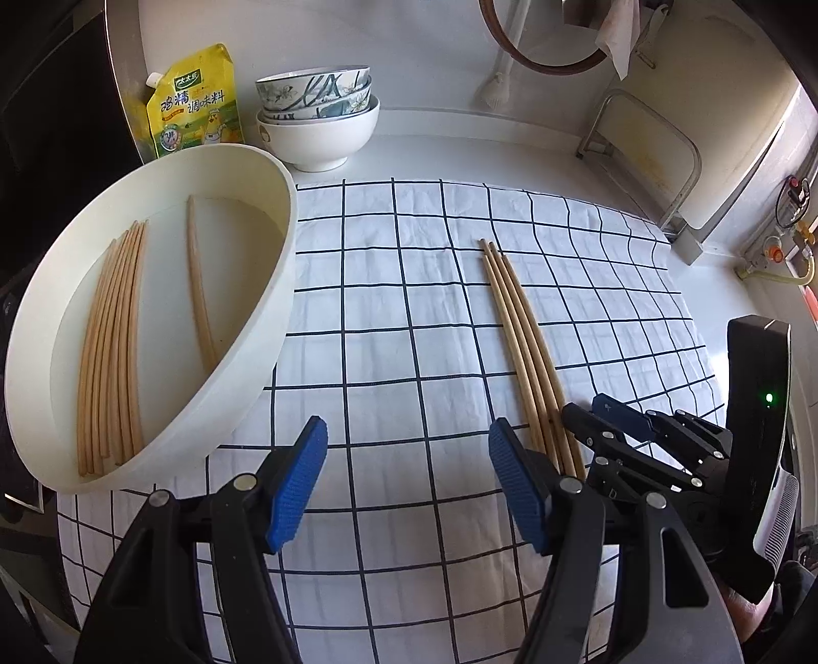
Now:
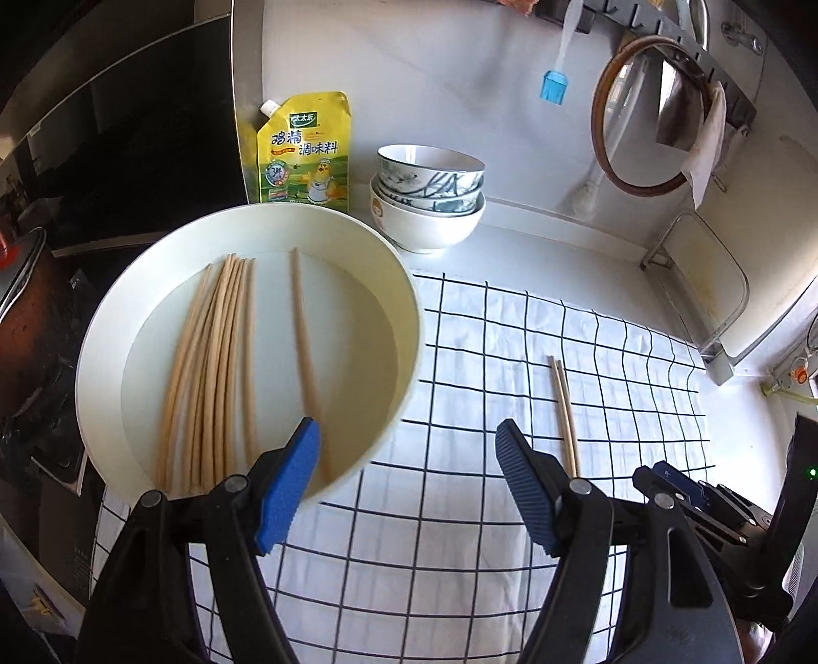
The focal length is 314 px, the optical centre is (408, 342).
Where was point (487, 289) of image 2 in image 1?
[394, 184]
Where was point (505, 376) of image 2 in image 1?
[428, 266]
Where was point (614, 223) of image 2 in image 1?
[536, 113]
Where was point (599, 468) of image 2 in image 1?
[567, 354]
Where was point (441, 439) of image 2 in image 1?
[360, 346]
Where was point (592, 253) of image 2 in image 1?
[518, 147]
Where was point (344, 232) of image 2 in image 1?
[227, 161]
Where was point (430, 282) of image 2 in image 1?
[330, 190]
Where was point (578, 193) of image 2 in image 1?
[489, 86]
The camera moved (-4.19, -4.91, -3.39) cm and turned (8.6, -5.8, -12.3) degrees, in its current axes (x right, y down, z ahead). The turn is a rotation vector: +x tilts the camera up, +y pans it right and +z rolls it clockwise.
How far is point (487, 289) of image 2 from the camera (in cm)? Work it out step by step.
Same point in image 1: (394, 184)
Lens distortion: too large to triangulate
Depth by eye ≈ 32.7 cm
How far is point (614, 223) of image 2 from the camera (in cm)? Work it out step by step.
Same point in image 1: (536, 113)
Lens distortion: too large to triangulate
Depth by eye ≈ 42.4 cm
